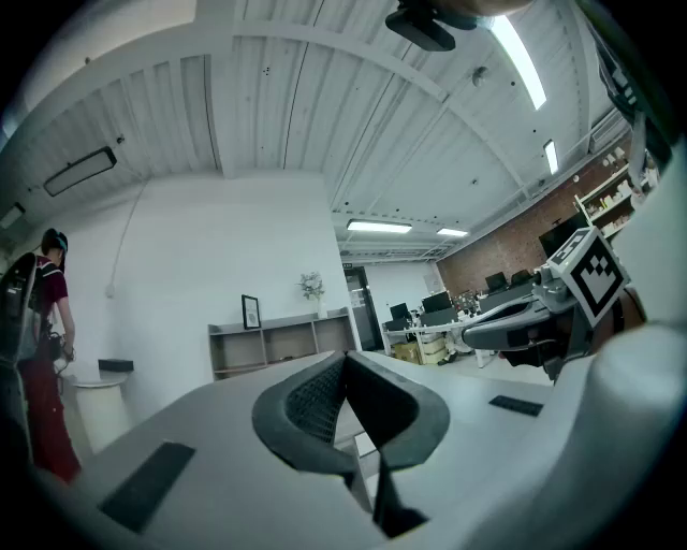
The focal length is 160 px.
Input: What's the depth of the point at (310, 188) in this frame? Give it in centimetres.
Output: 158.4
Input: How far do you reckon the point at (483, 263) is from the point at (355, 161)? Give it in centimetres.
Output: 475.5
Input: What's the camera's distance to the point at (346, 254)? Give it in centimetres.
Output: 394.6
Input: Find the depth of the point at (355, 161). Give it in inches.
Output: 68.2
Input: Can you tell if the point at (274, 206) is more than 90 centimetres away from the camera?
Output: Yes
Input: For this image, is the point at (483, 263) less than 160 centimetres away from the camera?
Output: No
